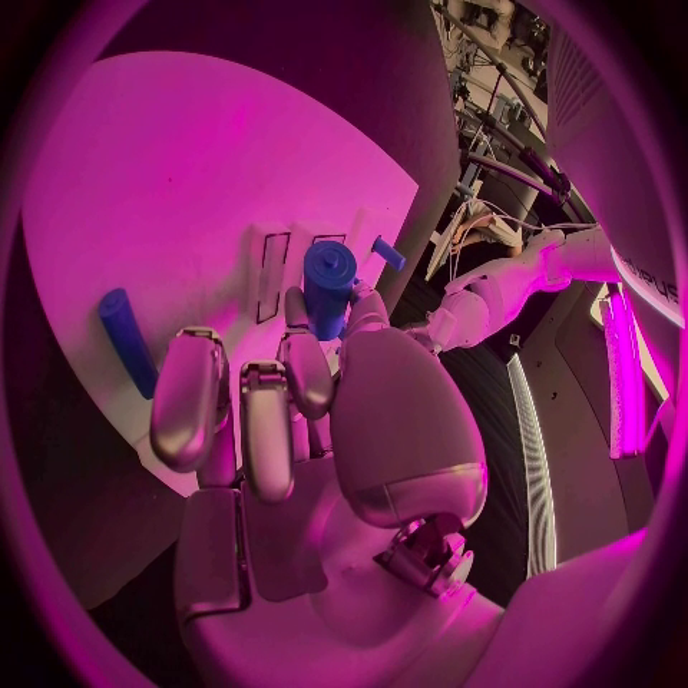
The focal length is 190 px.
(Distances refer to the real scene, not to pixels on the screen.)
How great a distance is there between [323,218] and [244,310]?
0.082 meters

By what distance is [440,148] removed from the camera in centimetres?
24.1

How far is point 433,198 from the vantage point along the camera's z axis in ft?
1.211

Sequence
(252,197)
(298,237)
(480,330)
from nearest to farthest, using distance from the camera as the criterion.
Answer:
(252,197) < (298,237) < (480,330)

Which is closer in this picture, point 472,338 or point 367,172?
point 367,172

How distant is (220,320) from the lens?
0.365 ft

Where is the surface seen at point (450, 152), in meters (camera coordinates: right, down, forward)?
(0.237, -0.324, 0.290)

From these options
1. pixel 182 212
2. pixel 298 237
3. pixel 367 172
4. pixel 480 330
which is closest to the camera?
pixel 182 212

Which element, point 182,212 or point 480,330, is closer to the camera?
point 182,212

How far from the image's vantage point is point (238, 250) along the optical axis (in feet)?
0.317

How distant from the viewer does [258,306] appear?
0.121m

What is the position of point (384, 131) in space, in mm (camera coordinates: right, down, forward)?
(41, -152, 129)

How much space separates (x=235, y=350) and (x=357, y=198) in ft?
0.493

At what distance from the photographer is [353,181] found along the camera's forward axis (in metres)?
0.139

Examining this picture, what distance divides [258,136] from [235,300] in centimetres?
8.0

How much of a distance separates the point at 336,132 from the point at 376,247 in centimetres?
13.9

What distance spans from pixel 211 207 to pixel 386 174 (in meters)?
0.174

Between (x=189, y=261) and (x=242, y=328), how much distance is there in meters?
0.065

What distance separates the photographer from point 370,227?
198 mm

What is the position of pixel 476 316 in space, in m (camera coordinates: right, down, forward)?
(0.252, -0.040, 0.299)

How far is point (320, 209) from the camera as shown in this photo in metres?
0.131

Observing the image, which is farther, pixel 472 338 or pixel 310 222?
pixel 472 338

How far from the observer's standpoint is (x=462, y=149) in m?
0.409
